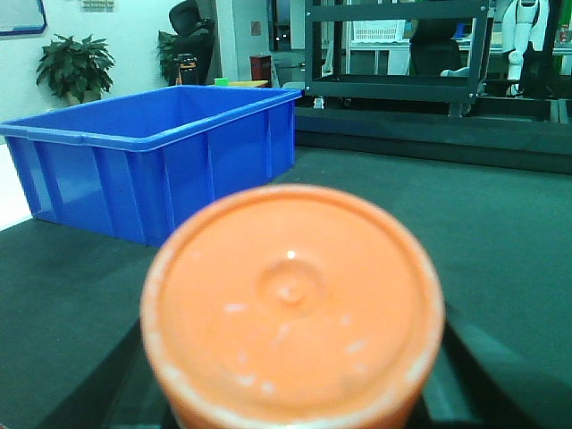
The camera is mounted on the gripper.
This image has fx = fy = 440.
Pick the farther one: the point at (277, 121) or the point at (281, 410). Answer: The point at (277, 121).
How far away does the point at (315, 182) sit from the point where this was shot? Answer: Approximately 885 mm.
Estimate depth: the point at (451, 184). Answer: Approximately 861 mm.
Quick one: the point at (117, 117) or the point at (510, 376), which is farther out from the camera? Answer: The point at (117, 117).
